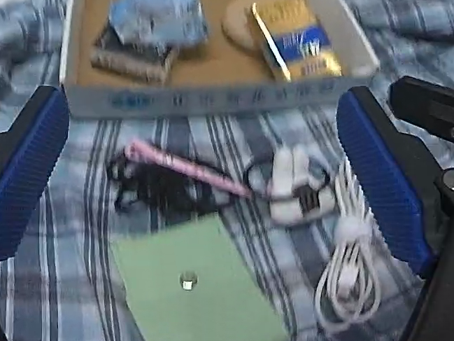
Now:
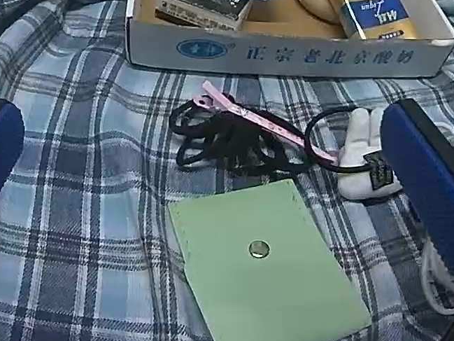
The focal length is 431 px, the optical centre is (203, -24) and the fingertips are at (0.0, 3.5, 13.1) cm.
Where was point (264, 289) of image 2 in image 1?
[194, 312]
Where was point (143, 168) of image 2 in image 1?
[86, 215]
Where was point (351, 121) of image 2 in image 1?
[276, 155]
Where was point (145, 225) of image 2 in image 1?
[90, 264]
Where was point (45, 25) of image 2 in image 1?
out of view
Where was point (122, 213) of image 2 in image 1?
[71, 255]
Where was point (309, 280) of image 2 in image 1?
[234, 304]
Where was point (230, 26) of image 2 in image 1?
[158, 74]
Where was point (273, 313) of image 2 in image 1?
[204, 332]
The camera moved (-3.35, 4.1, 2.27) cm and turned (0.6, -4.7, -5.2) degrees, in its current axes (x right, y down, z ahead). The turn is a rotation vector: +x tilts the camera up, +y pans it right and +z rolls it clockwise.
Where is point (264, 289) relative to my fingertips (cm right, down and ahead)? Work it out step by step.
Match in image 1: (194, 312)
Lens distortion: too large to triangulate
Depth by eye ≈ 15.2 cm
Right of the camera ≈ 2.7 cm
Down from the camera ≈ 13.8 cm
From the fingertips = (right, down, depth) - fingertips = (2.7, 13.8, 15.2) - (0.0, 3.5, 13.1) = (2.7, 10.3, 2.1) cm
Would the fingertips close on that exact spot? no
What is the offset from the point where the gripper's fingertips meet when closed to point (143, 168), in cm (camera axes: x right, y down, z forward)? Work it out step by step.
Match in image 1: (86, 215)
Lens distortion: too large to triangulate
Depth by eye ≈ 20.3 cm
Right of the camera ≈ -3.0 cm
Down from the camera ≈ 9.8 cm
From the fingertips = (right, down, depth) - fingertips = (-3.0, 9.8, 20.3) - (0.0, 3.5, 13.1) = (-3.0, 6.3, 7.2) cm
Would the fingertips close on that exact spot? no
